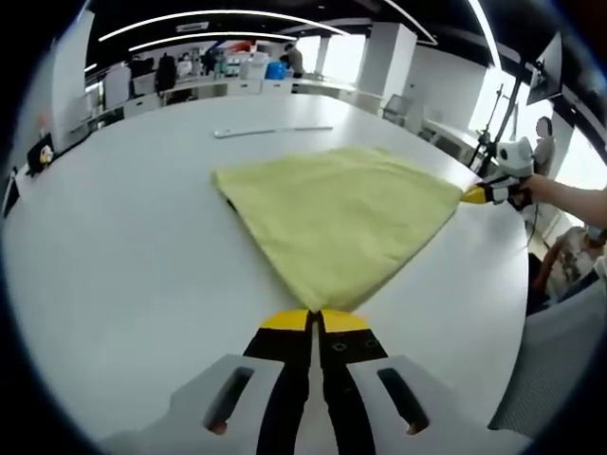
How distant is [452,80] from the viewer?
8.558ft

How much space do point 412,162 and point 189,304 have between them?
47.3 centimetres

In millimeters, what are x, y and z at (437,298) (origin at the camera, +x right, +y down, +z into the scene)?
(125, 73, 162)

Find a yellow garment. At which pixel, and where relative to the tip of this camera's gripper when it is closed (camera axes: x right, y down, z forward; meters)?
[337,214], offset (0.029, -0.061, 0.089)

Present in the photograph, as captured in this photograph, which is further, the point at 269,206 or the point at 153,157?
the point at 153,157

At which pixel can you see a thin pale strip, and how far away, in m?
(270, 131), 0.397 m

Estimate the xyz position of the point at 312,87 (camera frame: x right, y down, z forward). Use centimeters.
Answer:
(0.2, -200.6, 244.8)

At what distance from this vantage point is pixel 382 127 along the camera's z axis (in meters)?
0.629

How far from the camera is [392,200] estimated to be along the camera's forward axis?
253mm

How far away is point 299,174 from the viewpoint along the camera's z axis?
0.856 ft

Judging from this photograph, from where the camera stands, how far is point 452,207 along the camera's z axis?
29.0cm

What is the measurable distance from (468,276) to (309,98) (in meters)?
0.981

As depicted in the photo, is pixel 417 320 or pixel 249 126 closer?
pixel 417 320

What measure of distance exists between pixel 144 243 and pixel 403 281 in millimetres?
261

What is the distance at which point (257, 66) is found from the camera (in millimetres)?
1707

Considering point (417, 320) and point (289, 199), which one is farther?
point (289, 199)

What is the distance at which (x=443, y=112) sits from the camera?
314.2cm

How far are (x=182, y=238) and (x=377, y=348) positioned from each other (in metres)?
0.184

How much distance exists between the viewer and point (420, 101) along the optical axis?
3423mm

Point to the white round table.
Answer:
(122, 275)
